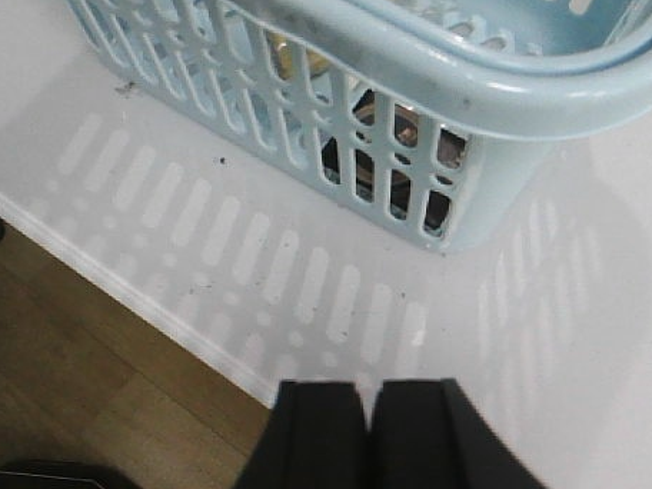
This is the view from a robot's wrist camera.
Question: Which sits closer to the camera, the basket @ x=534, y=76 or the point at x=23, y=183, in this frame?
Answer: basket @ x=534, y=76

Question: Which sits closer to the camera, the point at x=52, y=16 or the point at x=146, y=439, in this frame?
Answer: point at x=52, y=16

Question: Guess how far the point at x=50, y=179 is from the lens. Use cm. A rough figure will do. Just the number.
Answer: 39

Question: Where along the depth axis is the point at x=604, y=279, counting from the camera in cm? A rough figure will do. Just the number.
Answer: 37

Question: The point at x=383, y=265 — depth in cm? A rough figure will do. Just the number.
Answer: 37

Question: How far does the point at x=293, y=292 lie from the point of view of this shot in cm? A rough figure will do. Just the number.
Answer: 36

